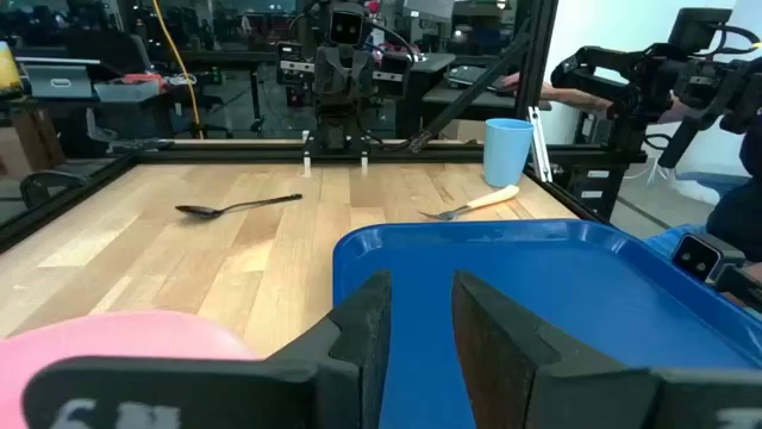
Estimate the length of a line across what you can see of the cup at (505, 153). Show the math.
Physical span ≈ 7.3 cm
Edge pixels: (483, 151), (527, 155)
Span in pixels = √((527 − 483)² + (155 − 151)²) = 44 px
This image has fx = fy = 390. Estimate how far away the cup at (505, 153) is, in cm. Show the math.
Distance = focal length × physical span ÷ span in pixels = 390 × 7.3 ÷ 44 = 64.7 cm
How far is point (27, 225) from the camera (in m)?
0.48
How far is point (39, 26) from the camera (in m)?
2.63
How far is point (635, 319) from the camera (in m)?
0.35
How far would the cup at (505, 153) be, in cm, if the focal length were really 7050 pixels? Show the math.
Distance = focal length × physical span ÷ span in pixels = 7050 × 7.3 ÷ 44 = 1169.7 cm
